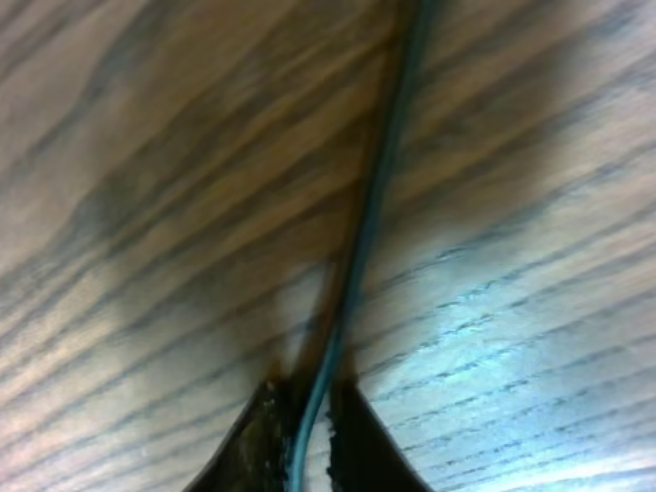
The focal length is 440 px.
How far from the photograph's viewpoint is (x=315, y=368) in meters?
0.092

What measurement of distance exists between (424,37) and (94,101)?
0.169 feet

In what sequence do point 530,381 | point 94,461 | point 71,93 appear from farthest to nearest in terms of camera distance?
point 94,461
point 530,381
point 71,93

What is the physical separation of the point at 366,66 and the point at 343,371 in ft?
0.193

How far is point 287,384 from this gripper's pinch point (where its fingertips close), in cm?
0.8

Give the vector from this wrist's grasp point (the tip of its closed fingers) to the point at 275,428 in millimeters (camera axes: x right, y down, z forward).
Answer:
(-7, -5, -24)

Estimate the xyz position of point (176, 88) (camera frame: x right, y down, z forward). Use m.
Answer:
(-0.023, -0.024, 0.068)

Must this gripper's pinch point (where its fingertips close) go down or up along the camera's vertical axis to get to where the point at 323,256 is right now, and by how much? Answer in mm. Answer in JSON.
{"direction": "up", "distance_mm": 33}

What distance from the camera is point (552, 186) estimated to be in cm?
7.2

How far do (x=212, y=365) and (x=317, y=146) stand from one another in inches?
2.05

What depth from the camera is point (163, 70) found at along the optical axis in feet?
0.219

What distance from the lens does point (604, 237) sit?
75mm

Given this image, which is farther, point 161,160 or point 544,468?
point 544,468

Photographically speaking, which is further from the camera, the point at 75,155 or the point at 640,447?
the point at 640,447

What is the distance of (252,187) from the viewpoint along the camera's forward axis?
75 millimetres

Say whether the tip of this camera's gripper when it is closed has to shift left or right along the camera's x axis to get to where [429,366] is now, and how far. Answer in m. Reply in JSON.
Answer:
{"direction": "right", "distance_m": 0.022}

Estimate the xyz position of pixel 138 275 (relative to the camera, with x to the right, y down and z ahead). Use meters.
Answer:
(-0.036, 0.006, 0.084)

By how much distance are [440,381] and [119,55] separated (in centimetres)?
8.3

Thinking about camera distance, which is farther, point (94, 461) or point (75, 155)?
point (94, 461)

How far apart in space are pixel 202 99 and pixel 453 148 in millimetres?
40

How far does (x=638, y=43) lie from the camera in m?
0.062

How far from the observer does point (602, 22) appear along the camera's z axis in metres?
0.061

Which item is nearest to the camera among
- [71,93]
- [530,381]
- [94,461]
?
[71,93]

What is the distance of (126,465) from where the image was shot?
111mm

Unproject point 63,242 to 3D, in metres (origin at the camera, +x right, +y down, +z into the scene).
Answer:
(-0.050, -0.001, 0.082)

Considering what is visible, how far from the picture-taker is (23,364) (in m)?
0.097
